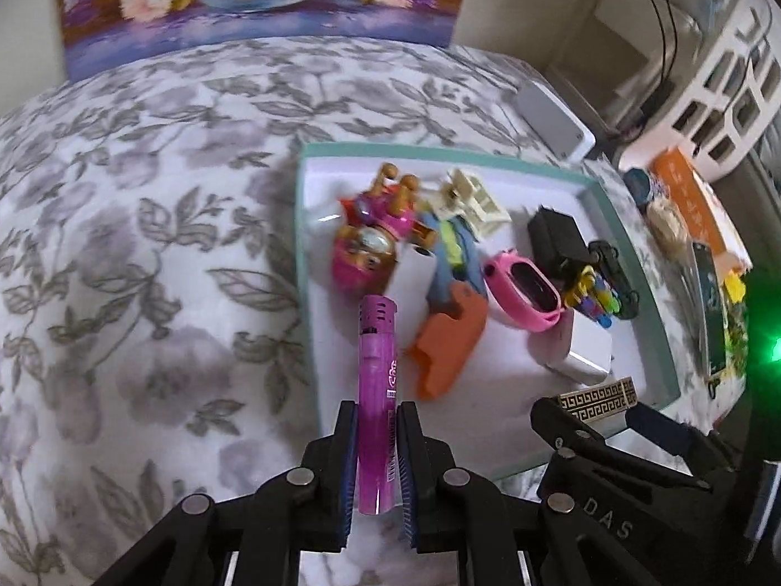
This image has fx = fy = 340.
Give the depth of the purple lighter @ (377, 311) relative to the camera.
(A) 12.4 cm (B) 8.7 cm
A
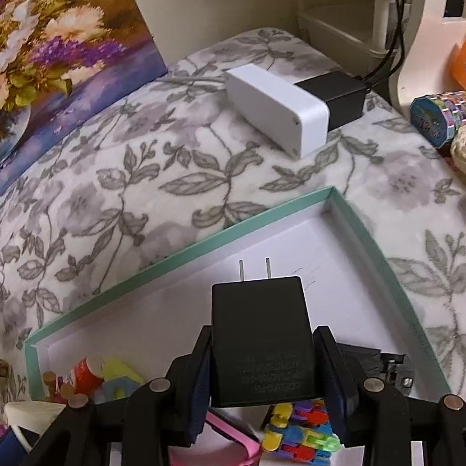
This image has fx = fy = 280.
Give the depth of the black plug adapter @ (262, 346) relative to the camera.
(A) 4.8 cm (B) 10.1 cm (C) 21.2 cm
B
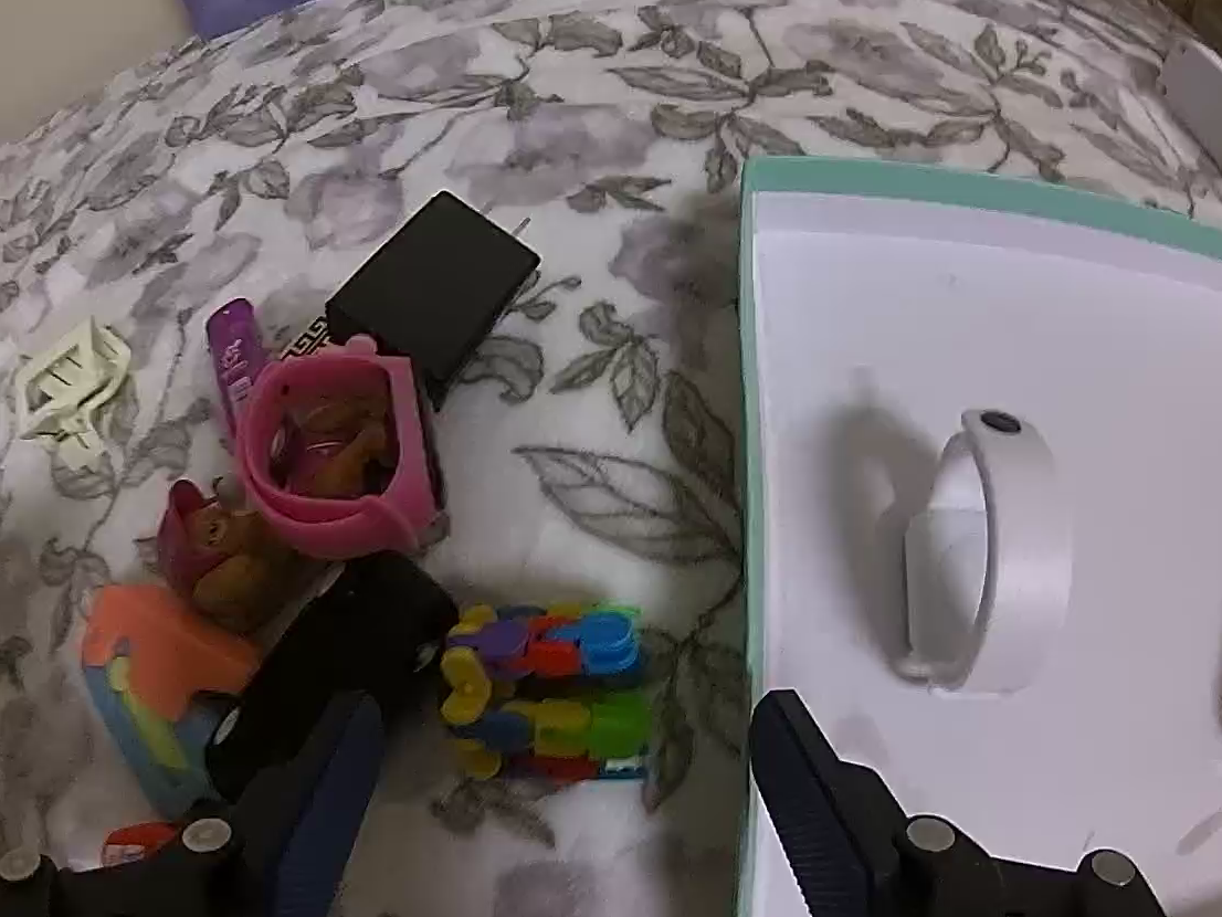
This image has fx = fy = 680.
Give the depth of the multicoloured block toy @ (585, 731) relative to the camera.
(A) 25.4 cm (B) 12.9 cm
B
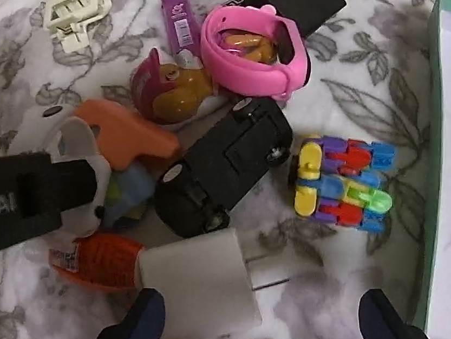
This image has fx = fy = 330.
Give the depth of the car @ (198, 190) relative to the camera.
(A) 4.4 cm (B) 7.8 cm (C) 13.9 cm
C
